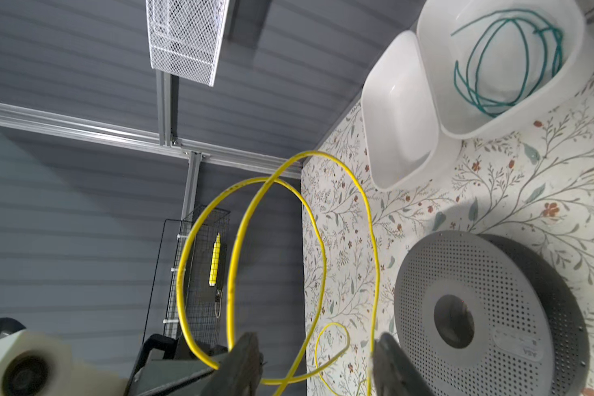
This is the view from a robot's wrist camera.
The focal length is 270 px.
* **lens-to-perforated flange @ [489, 379] distance (cm):** 27.6
* **finger alignment to the perforated flange @ [489, 379] (cm):** 17.7 right, 19.6 down
